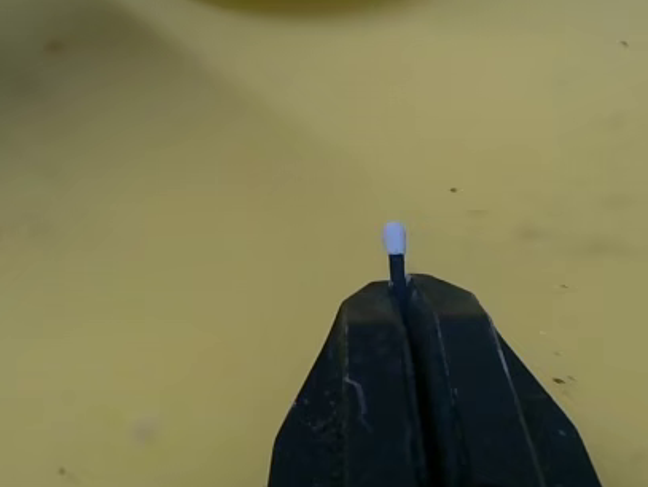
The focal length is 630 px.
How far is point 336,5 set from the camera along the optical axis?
18.5 centimetres

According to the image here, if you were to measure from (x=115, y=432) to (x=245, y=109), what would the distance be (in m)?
0.086

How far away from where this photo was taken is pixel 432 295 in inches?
3.30

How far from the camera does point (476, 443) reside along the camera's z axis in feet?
0.201

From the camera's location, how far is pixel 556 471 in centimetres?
6.2

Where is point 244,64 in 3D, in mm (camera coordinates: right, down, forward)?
(-22, -50, 170)

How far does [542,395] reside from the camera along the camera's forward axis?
69mm

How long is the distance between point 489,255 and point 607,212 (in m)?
0.031

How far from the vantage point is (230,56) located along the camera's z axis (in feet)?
0.564

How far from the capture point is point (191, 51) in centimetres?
17.3

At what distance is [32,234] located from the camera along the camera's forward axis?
0.449ft

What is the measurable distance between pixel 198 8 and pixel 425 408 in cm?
15.3

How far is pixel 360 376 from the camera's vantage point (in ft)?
0.225

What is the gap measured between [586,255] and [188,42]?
0.121m

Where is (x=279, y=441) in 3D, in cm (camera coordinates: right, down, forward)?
(-0.5, 2.1, 6.6)

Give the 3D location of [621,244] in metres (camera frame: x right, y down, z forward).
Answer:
(0.066, 0.000, 0.133)
